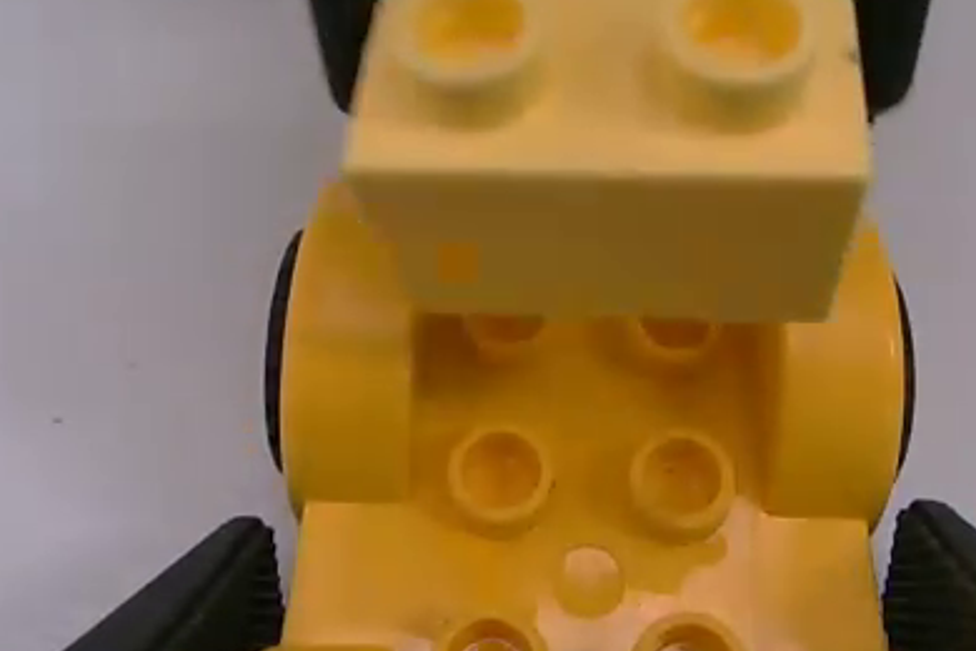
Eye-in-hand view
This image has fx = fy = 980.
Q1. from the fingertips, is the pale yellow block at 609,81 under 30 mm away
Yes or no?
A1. no

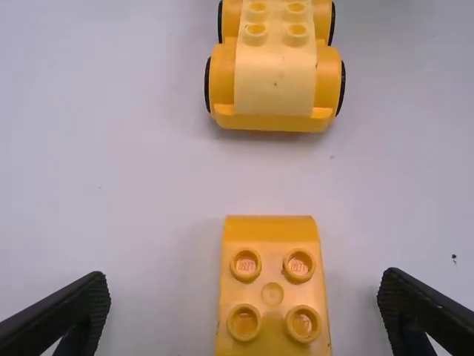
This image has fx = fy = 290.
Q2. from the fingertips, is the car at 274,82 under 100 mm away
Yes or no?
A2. yes

